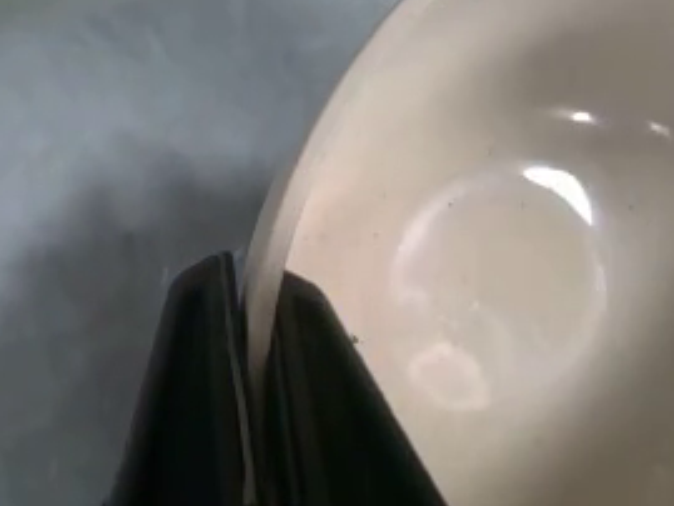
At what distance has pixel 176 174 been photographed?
683 mm

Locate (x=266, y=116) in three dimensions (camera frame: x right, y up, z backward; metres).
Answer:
(-0.063, 0.114, -0.697)

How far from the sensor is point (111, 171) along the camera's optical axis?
671 millimetres

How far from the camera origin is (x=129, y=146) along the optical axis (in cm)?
67.3

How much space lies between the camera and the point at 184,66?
679 mm

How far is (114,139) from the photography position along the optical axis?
67.0 centimetres

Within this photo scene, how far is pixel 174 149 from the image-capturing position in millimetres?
681

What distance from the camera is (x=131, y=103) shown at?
0.671 metres

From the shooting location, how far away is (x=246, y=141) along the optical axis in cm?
69.5

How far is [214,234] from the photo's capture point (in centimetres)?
69.2

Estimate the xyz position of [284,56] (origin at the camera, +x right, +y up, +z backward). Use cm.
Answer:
(-4.8, 16.2, -69.7)
